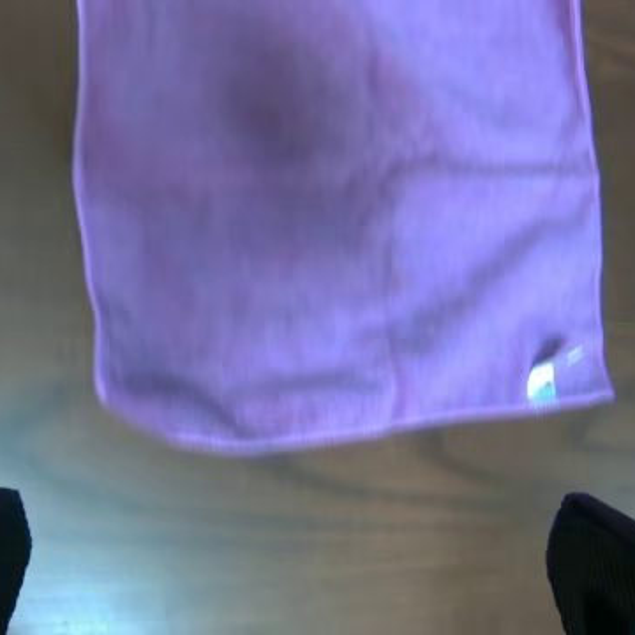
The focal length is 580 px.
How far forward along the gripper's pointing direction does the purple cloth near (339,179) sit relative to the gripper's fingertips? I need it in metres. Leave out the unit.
0.225
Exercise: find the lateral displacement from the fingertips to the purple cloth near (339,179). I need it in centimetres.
2.9 to the right
